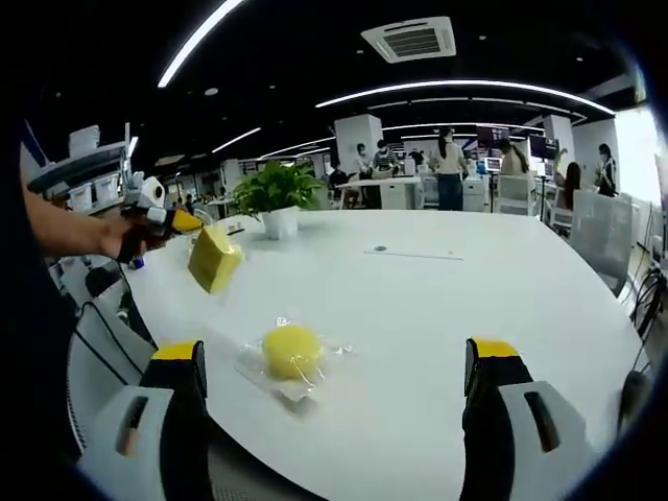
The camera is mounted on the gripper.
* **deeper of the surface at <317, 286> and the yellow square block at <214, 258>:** the surface at <317, 286>
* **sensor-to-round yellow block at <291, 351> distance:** 10.0in
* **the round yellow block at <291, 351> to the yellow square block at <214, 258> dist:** 6.5in
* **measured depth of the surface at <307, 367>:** 9.7in
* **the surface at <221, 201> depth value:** 210.1in
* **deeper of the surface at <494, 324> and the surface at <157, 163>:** the surface at <157, 163>
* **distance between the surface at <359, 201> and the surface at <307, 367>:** 157.8in
